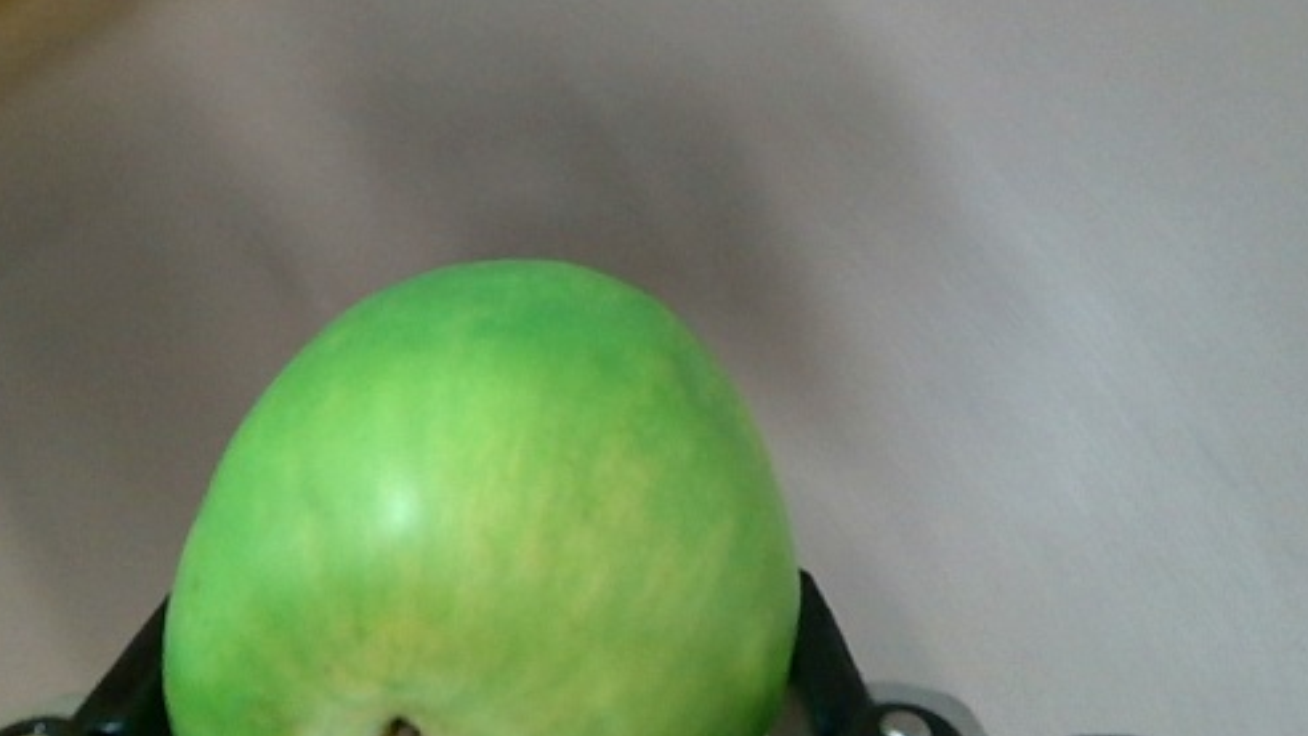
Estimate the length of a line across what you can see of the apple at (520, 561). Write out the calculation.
Real span ≈ 7.1 cm
Opposite edges: (179, 561), (793, 561)
Span in the image = 793 - 179 = 614 px
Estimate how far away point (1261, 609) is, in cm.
21.4
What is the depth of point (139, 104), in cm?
27.8
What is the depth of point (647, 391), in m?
0.116
